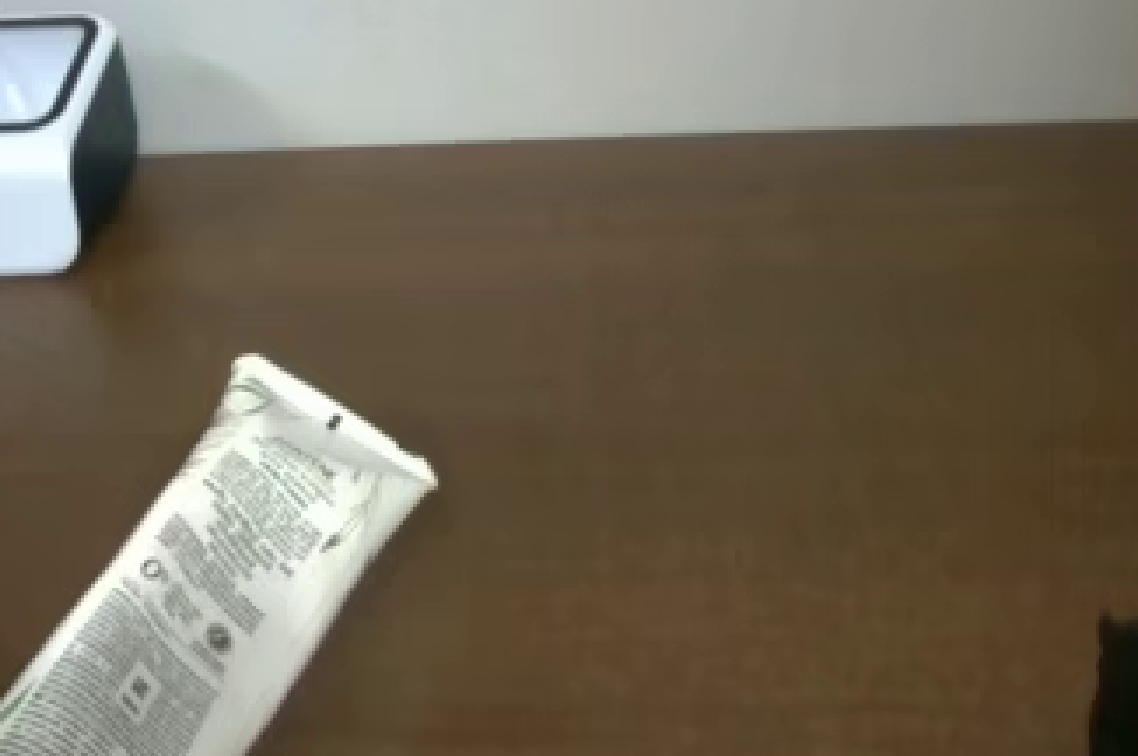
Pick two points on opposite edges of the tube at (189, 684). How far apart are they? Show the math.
Actual size ≈ 5.6 cm
Opposite edges: (77, 605), (257, 732)
Size in pixels = sqrt((257 - 77)^2 + (732 - 605)^2) = 220 px
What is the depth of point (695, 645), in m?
0.315
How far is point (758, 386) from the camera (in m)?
0.421
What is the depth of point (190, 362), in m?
0.458
